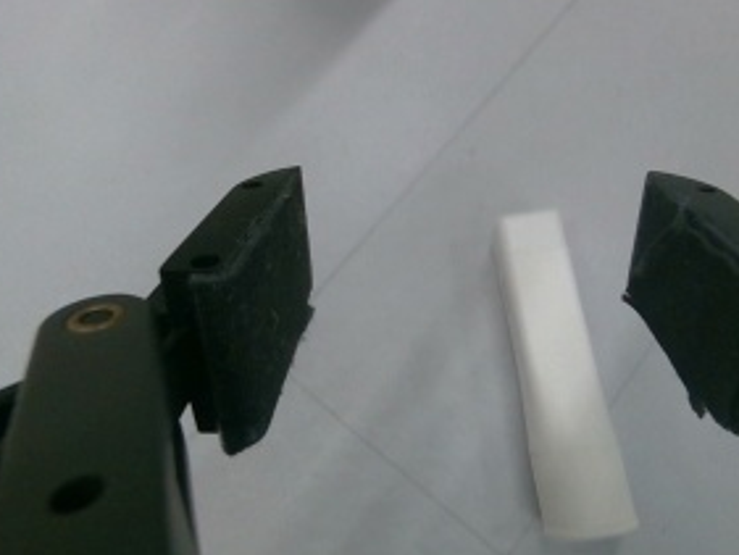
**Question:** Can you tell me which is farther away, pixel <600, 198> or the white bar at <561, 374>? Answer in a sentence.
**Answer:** My answer is pixel <600, 198>.

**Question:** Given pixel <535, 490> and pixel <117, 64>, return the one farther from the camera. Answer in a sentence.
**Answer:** Pixel <117, 64> is more distant.

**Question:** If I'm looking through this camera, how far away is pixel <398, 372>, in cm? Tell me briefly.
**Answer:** Approximately 17.5 cm.

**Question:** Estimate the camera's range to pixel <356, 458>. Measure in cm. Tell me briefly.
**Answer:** Approximately 17.0 cm.

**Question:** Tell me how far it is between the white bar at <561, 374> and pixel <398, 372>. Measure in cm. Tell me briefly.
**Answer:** Around 5.0 cm.

